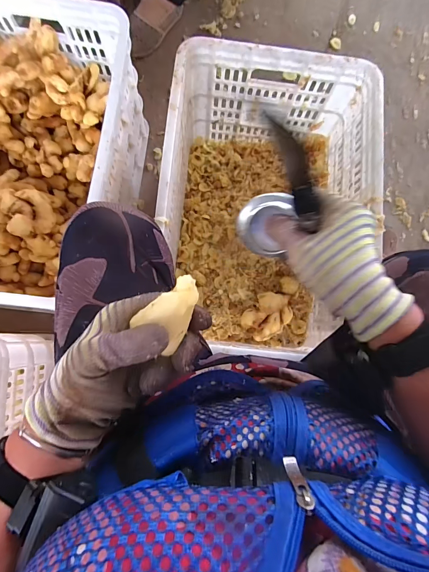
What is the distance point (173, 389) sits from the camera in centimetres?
32.3

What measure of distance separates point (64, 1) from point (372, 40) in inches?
30.80

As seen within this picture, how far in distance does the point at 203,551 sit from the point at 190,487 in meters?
0.034

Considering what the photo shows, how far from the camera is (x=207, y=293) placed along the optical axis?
0.737 meters

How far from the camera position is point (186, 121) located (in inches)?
25.39

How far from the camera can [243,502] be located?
6.74 inches

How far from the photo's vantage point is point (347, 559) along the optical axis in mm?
144

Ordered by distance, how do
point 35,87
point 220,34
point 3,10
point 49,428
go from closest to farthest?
point 49,428 → point 3,10 → point 35,87 → point 220,34

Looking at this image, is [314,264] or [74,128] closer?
[314,264]

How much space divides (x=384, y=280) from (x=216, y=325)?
1.613ft

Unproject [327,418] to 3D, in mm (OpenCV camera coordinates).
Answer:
(92, 107, 259)

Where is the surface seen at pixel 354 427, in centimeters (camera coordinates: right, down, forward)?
(11.3, 11.4, 25.9)

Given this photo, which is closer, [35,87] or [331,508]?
[331,508]

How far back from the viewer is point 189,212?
75.6 centimetres

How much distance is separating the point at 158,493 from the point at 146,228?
261mm

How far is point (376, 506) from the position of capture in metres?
0.170

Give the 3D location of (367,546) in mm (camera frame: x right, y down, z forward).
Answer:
(67, 115, 141)

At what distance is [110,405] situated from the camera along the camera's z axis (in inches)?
9.97

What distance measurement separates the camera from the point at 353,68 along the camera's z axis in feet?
1.827

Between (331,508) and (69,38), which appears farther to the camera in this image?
(69,38)

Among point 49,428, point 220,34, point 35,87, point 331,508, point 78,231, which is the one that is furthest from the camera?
point 220,34

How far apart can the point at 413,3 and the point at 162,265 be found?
1.101 meters

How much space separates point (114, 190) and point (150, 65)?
1.550 ft
